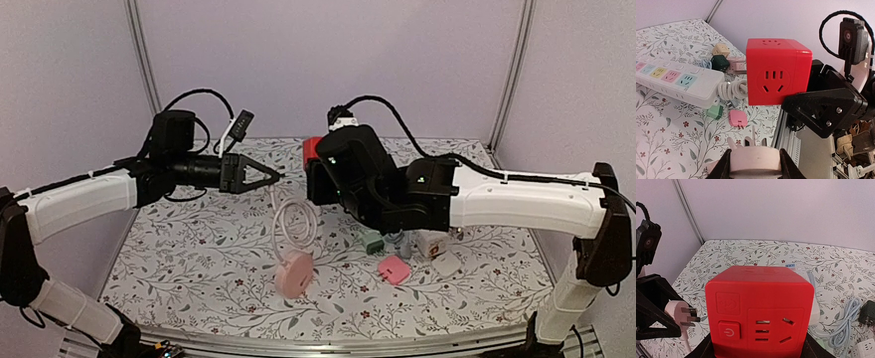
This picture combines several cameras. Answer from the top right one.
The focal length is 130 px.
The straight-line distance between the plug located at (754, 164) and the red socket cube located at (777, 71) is 7.6 cm.
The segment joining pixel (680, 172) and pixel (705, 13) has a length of 83.0 cm.
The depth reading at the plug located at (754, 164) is 6.5 cm.
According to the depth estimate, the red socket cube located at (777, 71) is 11.0 cm from the camera.
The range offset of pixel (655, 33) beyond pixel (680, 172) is 17.2 cm.
